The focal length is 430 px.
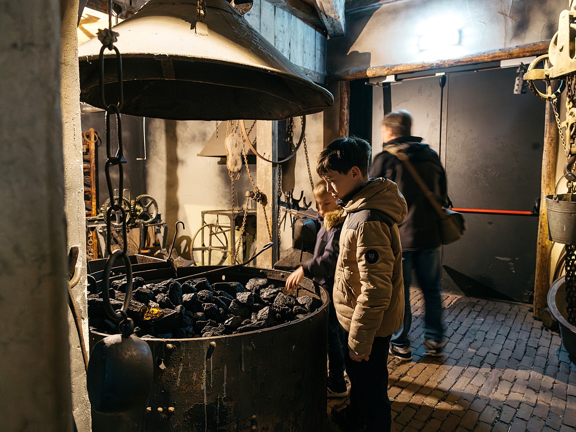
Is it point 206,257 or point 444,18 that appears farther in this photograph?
point 206,257

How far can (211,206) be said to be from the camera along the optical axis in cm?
764

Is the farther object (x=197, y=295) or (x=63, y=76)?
(x=197, y=295)

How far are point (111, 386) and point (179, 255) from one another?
7.07 meters

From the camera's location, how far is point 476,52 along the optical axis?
507 centimetres

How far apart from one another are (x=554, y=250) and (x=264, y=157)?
3.38 m

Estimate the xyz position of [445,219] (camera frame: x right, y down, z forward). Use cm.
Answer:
(129, 3, 354)

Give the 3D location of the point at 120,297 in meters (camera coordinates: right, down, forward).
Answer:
(-0.94, 0.46, 2.38)

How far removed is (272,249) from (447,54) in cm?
317

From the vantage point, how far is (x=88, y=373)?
1125 mm

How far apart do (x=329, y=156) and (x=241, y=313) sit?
39.4 inches

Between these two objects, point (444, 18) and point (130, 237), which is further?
point (130, 237)

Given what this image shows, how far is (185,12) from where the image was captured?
1.53 meters

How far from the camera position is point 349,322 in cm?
216

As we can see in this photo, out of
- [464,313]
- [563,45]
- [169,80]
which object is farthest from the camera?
[464,313]

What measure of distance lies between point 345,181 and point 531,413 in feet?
7.03

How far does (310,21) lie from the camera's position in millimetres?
5600

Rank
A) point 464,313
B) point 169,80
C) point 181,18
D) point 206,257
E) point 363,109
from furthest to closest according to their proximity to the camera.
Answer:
1. point 206,257
2. point 363,109
3. point 464,313
4. point 169,80
5. point 181,18

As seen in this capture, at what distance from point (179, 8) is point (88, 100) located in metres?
0.73

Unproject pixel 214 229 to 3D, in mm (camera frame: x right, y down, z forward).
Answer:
(-1328, 243, 7650)

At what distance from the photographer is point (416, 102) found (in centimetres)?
570

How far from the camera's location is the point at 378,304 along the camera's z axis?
1945 mm

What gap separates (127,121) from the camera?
7534mm
